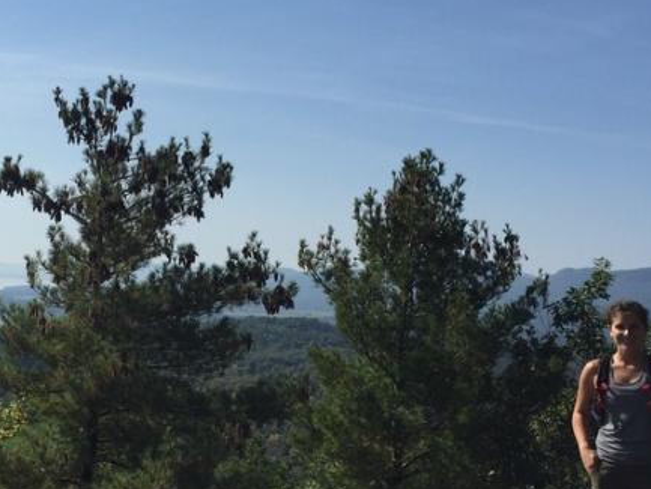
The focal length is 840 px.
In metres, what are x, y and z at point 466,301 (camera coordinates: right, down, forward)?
(2.55, 1.06, 16.30)

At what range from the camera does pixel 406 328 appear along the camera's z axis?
1685 cm

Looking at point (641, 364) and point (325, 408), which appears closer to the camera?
point (641, 364)

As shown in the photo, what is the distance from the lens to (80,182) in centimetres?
1664

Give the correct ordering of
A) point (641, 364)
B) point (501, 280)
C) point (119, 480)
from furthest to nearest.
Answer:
point (501, 280)
point (119, 480)
point (641, 364)

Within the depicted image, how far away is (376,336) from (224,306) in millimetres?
3105

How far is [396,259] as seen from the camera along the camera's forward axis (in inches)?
664

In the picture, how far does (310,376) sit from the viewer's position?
18621mm

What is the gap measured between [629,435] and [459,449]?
1016 cm

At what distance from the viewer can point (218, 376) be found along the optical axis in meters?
17.8

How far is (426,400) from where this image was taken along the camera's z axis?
16.5 meters

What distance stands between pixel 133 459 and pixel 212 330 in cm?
295

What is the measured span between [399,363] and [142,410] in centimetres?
501

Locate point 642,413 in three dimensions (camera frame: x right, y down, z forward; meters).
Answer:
(2.07, 1.12, 6.05)

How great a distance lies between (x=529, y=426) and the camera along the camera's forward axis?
18.5 m

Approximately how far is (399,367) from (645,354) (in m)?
10.5

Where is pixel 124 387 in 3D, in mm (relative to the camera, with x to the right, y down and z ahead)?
(-3750, 2670, 15286)

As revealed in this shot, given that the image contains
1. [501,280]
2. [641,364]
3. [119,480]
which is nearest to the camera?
[641,364]

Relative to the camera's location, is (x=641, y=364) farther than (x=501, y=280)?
No

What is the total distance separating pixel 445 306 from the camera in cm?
1700

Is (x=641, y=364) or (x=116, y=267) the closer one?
(x=641, y=364)

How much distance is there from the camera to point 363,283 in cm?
1710

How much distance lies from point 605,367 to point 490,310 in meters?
11.2
